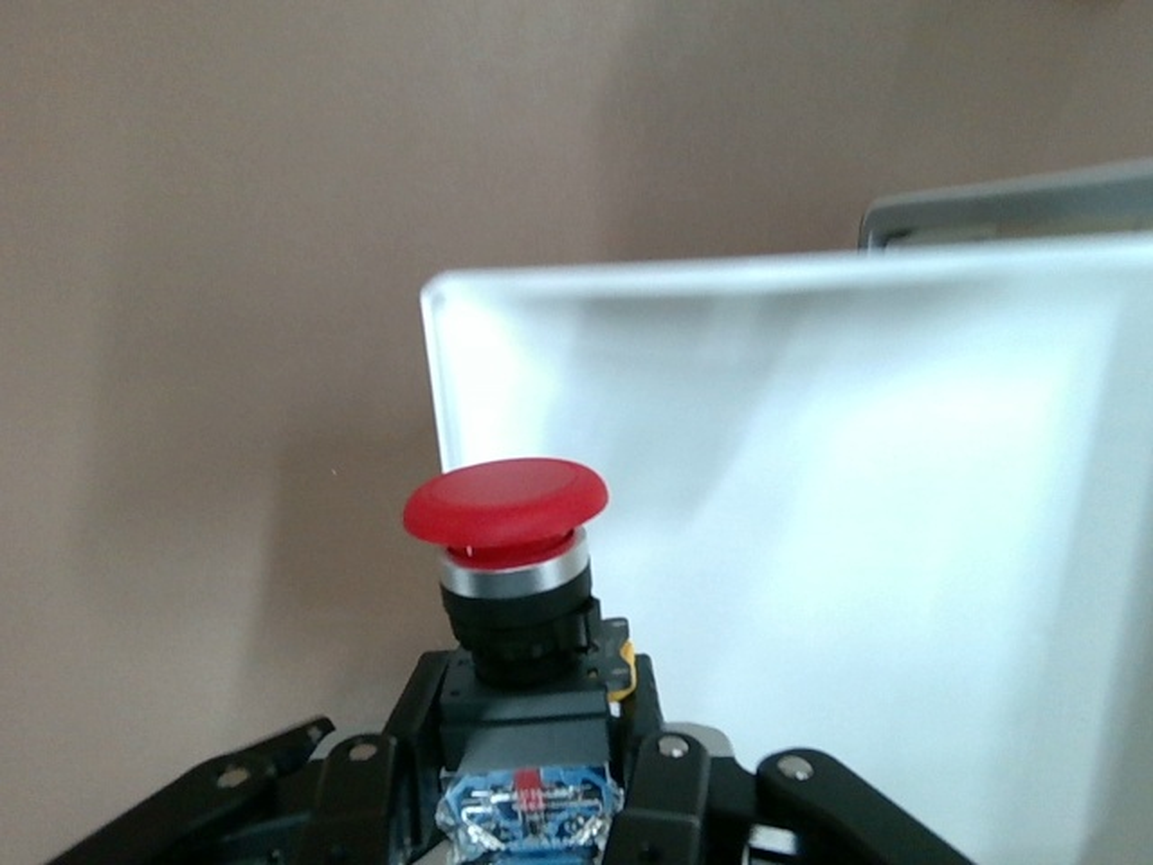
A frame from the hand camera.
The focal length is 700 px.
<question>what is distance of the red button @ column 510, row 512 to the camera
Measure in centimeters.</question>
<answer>13 cm</answer>
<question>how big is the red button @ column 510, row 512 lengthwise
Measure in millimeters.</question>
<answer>40 mm</answer>
